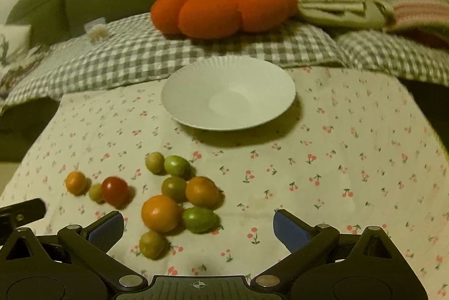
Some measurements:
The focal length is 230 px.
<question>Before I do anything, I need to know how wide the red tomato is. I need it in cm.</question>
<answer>3.7cm.</answer>
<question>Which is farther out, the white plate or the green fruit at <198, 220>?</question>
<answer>The white plate.</answer>
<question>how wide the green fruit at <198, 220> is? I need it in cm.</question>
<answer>3.6cm.</answer>
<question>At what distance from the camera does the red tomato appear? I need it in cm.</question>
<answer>26.9cm.</answer>
